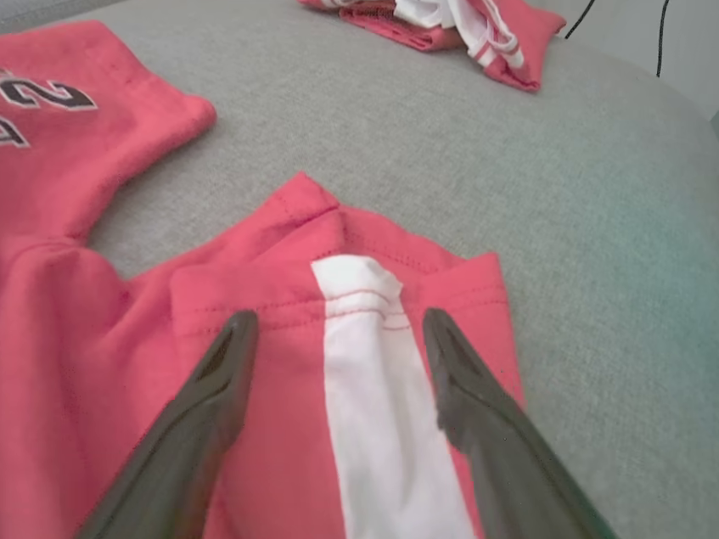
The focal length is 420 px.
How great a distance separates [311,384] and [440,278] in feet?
0.195

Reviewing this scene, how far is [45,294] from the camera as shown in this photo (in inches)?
3.60

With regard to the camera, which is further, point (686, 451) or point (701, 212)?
point (701, 212)

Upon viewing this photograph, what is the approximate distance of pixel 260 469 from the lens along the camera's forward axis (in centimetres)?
9.1

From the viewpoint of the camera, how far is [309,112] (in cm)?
20.7

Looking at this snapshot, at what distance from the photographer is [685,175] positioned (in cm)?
26.1

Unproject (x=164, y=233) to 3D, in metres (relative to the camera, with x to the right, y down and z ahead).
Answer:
(-0.067, -0.013, 0.139)

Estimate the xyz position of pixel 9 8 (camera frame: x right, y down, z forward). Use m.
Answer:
(-0.332, -0.250, 0.371)

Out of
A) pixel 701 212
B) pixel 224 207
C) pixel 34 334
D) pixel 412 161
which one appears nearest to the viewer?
pixel 34 334

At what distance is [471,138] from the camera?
221mm

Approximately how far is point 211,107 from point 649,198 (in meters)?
0.229

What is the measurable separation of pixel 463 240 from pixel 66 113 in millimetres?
159

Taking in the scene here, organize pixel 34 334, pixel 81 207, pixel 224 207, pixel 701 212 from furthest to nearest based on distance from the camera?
pixel 701 212
pixel 224 207
pixel 81 207
pixel 34 334

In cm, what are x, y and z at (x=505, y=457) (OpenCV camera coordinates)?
(2.4, 3.1, 6.8)

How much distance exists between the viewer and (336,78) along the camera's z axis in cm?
23.7

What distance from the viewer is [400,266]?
14.3 centimetres

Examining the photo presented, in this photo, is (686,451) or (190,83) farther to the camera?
(190,83)

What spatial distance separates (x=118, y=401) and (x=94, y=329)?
2.0 centimetres

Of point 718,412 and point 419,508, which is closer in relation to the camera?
point 419,508

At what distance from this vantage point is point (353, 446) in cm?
9.9

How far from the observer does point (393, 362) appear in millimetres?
112

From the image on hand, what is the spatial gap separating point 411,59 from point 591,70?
16.4 cm

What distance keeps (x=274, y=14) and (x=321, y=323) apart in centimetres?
28.1
